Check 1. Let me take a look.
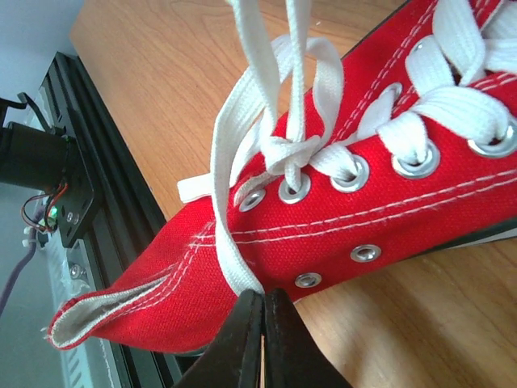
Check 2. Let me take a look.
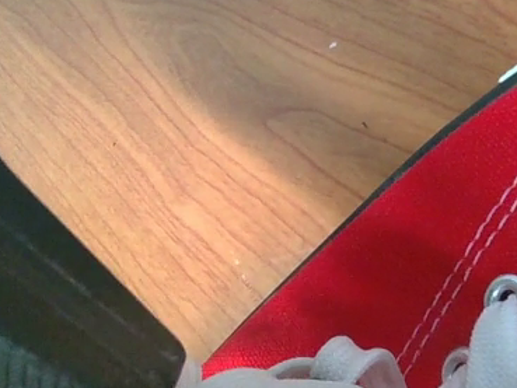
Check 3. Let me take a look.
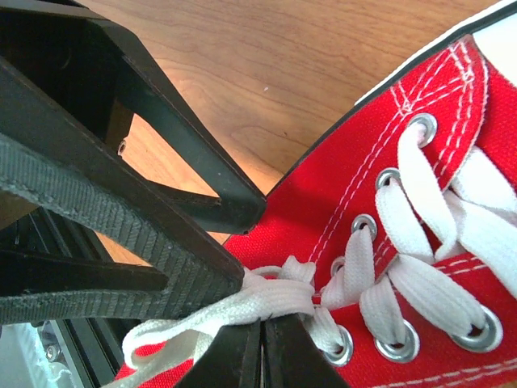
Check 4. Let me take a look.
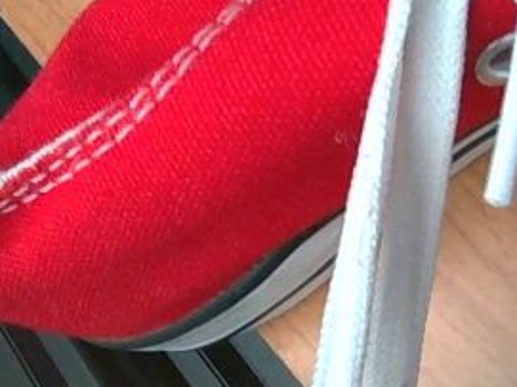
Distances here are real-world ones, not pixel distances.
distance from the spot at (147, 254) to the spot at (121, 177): 14 mm.
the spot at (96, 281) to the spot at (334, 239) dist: 39 mm.
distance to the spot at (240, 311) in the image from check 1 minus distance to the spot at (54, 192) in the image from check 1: -260 mm.
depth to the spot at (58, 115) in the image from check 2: 246 mm.
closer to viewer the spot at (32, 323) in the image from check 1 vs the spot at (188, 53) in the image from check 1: The spot at (188, 53) in the image from check 1.
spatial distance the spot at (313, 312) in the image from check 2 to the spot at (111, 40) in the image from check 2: 159 mm.
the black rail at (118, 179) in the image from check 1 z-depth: 285 mm.
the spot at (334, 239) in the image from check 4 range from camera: 125 mm.
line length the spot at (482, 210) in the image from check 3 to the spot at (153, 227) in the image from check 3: 71 mm.
